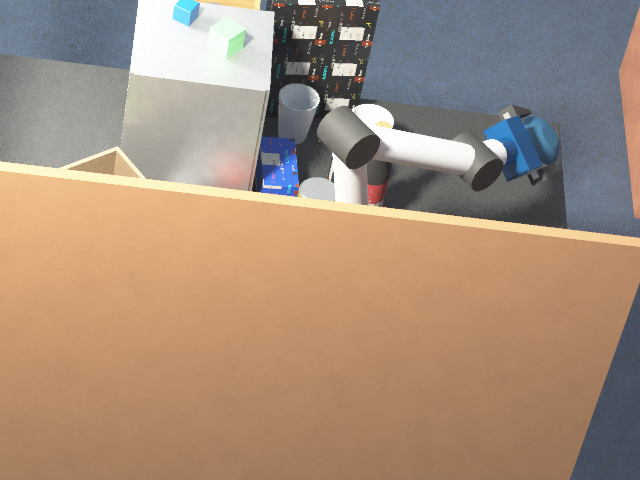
Where along the depth axis is the point at [422, 143], counting from the camera (centimetres)? No need to be exact. Spell it out.
=> three hundred ninety-nine centimetres
Which one's nearer, the cup at [296, 111] or the point at [460, 235]?
=> the point at [460, 235]
what depth is the block at [186, 11] at
Answer in centimetres. No need to be exact. Spell it out.
=> four hundred fifteen centimetres
